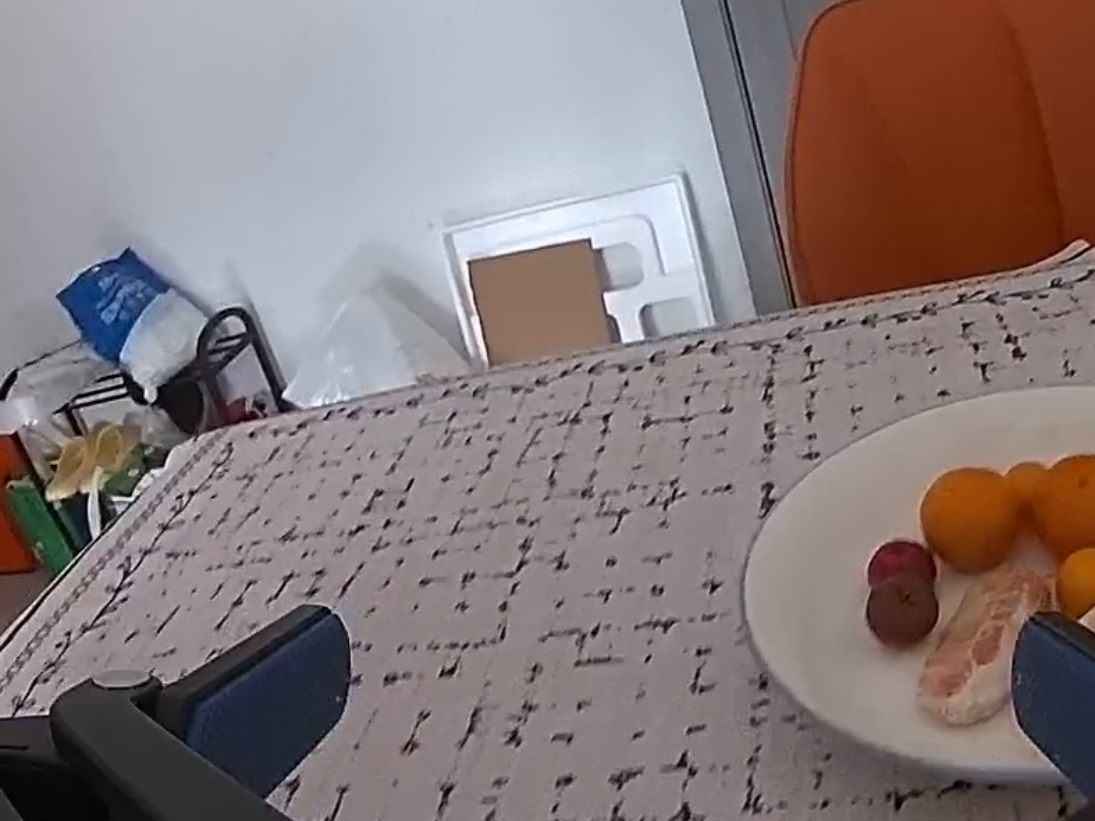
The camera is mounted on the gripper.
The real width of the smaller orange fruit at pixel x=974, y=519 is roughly 3.7 cm.
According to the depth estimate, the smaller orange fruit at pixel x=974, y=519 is 35.9 cm from the camera.
